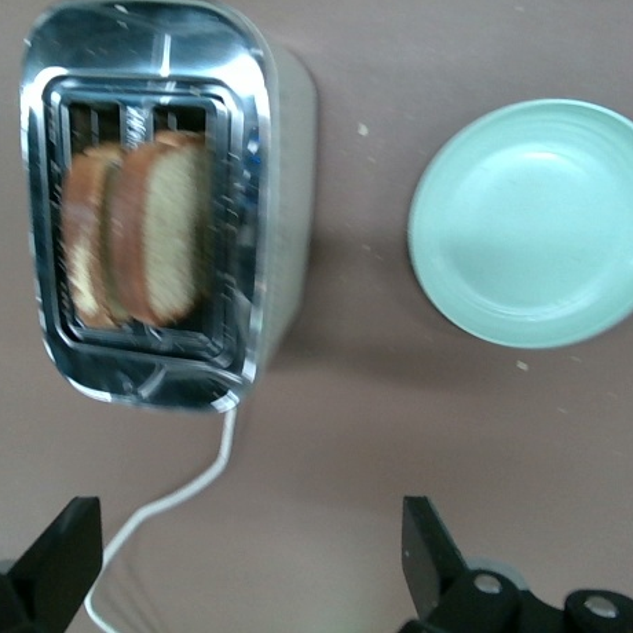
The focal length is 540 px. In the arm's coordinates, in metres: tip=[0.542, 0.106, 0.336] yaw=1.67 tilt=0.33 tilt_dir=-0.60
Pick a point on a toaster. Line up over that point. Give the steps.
Toaster: at (282, 179)
Where the gripper would land: (355, 253)
Error right in the image ≈ -0.032 m
Error up in the image ≈ 0.080 m
Image right, in the arm's axes = (cos(yaw), sin(yaw)) = (cos(1.67), sin(1.67)) = (-0.099, 0.995)
Image up, in the arm's axes = (-sin(yaw), cos(yaw)) = (-0.995, -0.099)
Move = error right · image right + error up · image up = -0.032 · (-0.099, 0.995) + 0.080 · (-0.995, -0.099) = (-0.076, -0.040) m
Target = tip + move = (0.542, 0.106) + (-0.076, -0.040) = (0.466, 0.066) m
Distance to move = √((-0.076)² + (-0.040)²) = 0.086 m
Lined up to begin with (within 0.02 m)? 0.086 ≥ 0.02, so no
